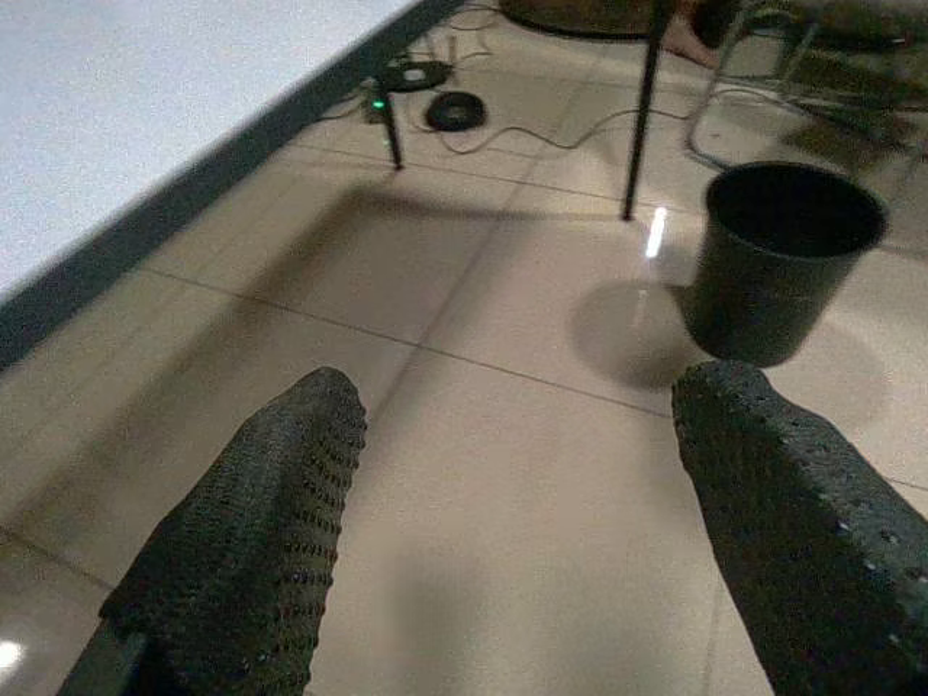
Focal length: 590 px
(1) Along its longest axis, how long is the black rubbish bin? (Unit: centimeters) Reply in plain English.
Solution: Tip to tip, the black rubbish bin measures about 32.4 centimetres.
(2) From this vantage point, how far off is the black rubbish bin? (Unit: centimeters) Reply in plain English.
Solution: From the lens, the black rubbish bin is about 95.6 centimetres away.
